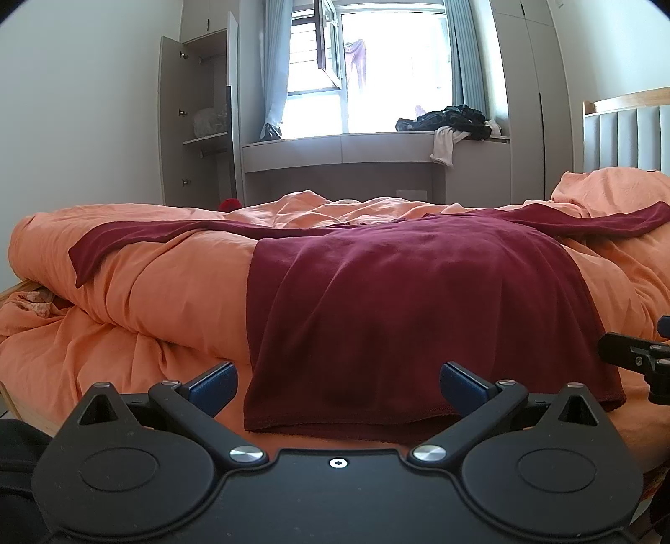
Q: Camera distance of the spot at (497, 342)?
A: About 0.271m.
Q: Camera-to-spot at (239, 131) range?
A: Looks like 1.879m.
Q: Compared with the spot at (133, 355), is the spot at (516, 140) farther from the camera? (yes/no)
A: yes
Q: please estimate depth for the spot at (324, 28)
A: 1.672m from the camera.
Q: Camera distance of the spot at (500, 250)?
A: Estimated at 0.326m.
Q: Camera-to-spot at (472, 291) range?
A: The camera is 0.286m from the spot at (472, 291).
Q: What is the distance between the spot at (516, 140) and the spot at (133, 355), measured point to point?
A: The distance is about 2.253m.
